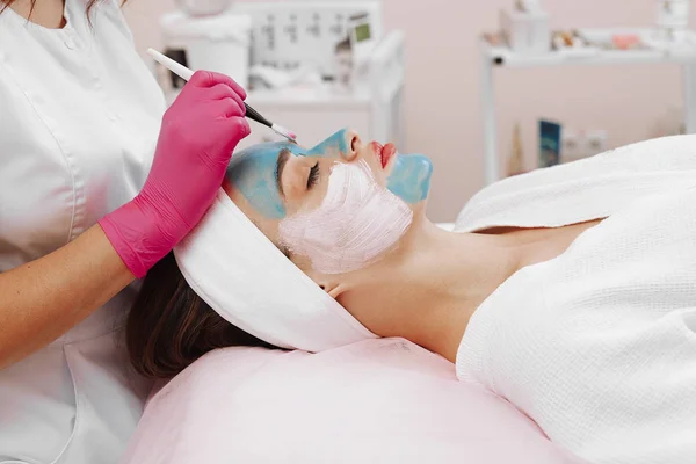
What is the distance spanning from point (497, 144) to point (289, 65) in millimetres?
826

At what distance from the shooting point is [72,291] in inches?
41.1

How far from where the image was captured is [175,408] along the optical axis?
1147mm

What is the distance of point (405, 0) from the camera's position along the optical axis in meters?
3.34

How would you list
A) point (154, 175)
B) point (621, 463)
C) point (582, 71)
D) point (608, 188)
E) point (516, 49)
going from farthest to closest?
point (582, 71), point (516, 49), point (608, 188), point (154, 175), point (621, 463)

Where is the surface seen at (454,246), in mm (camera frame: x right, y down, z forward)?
(159, 22, 1294)

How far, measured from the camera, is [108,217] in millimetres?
1086

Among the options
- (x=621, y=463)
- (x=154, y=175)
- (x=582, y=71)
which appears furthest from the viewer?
(x=582, y=71)

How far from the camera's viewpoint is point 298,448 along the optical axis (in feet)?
3.27

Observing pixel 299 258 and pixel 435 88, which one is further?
pixel 435 88

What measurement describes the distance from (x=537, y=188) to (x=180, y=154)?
0.64m

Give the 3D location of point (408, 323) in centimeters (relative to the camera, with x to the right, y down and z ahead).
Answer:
(9, 13, 126)

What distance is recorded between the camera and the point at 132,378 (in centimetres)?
134

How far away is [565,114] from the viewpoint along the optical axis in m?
3.42

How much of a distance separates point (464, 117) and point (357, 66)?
0.75m

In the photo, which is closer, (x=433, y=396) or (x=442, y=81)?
(x=433, y=396)

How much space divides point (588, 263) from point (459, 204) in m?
2.44

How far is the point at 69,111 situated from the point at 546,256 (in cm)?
71

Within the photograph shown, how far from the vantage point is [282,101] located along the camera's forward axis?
2.73m

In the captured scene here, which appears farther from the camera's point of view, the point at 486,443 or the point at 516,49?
the point at 516,49

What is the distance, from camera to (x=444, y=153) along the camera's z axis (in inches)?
137

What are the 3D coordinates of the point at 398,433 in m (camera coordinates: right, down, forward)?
(0.06, 0.23, 1.00)

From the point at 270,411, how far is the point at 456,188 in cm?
254
